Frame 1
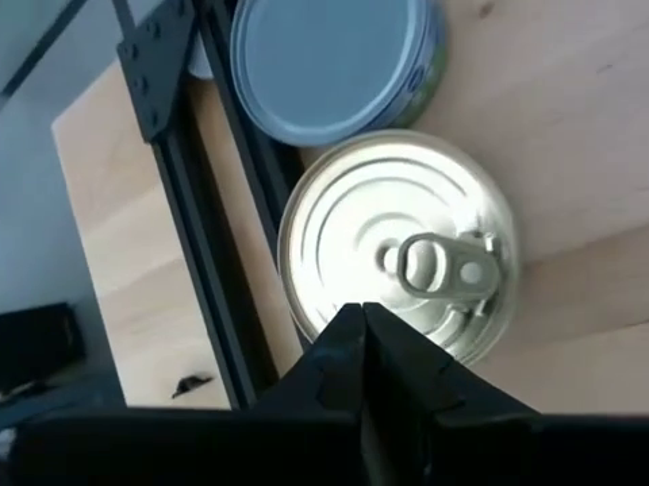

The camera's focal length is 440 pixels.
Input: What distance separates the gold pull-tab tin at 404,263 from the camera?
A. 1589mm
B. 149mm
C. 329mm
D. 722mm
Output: B.
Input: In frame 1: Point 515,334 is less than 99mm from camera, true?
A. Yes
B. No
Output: B.
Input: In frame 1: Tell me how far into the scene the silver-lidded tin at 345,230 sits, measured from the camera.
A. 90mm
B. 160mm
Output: B.
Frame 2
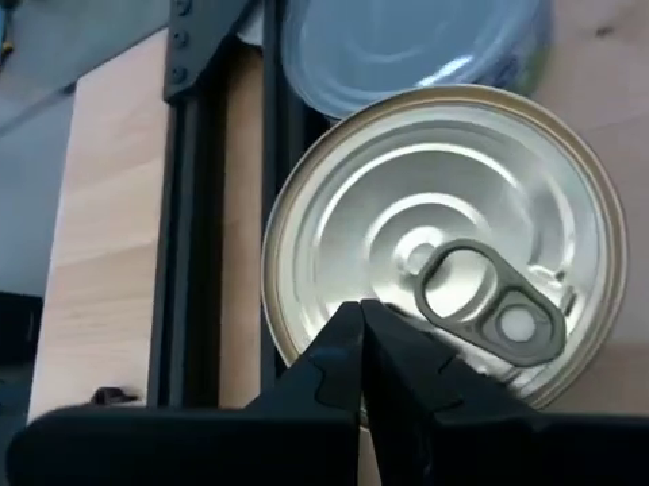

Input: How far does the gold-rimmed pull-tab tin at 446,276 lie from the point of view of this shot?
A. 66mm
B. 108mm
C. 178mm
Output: B.
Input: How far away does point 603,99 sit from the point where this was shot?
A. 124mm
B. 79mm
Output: A.
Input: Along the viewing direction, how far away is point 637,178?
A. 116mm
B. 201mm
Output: A.
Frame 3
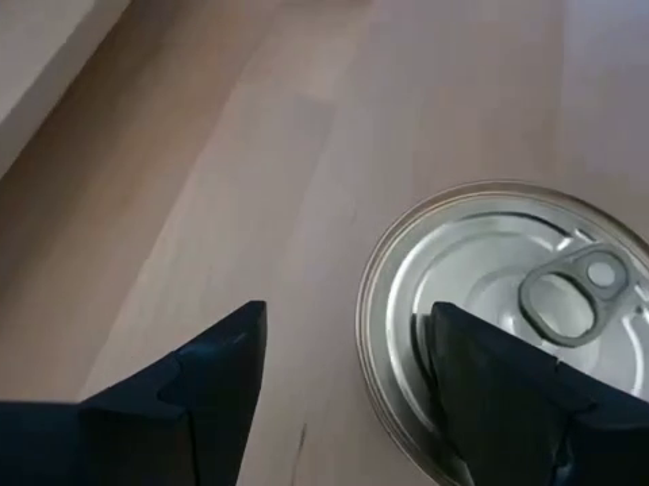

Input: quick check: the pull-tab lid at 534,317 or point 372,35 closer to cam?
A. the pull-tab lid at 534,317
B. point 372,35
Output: A.
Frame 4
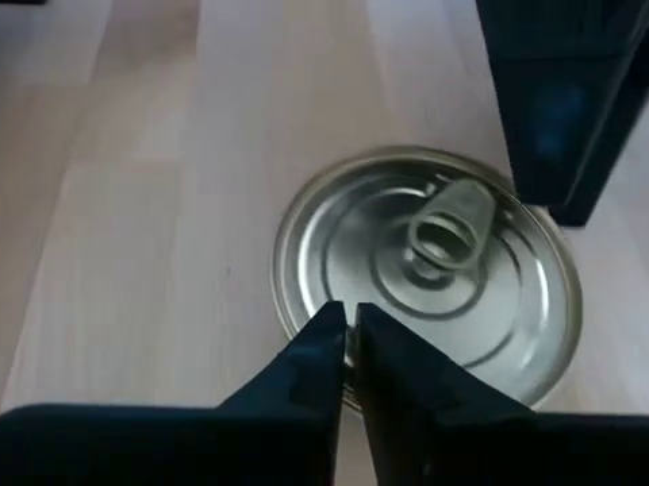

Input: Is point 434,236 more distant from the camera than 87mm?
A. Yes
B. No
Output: A.
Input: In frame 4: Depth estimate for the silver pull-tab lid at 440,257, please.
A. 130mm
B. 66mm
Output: A.
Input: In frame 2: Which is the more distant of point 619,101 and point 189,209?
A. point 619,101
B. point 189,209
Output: B.
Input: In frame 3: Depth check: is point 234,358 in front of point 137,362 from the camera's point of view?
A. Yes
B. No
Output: A.
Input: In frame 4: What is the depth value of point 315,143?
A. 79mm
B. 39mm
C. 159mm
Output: C.
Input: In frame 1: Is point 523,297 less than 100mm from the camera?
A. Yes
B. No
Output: B.
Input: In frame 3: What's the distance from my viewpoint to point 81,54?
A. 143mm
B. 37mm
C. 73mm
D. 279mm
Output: A.
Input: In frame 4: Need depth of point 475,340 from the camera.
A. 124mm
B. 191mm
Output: A.
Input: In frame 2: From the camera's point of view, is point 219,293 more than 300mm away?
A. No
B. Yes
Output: A.
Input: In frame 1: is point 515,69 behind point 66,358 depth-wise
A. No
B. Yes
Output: A.
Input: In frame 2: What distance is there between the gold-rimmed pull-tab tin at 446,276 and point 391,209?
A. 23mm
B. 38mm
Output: A.
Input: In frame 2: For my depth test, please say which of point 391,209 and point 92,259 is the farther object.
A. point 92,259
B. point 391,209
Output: A.
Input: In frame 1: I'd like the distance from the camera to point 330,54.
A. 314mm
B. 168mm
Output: B.
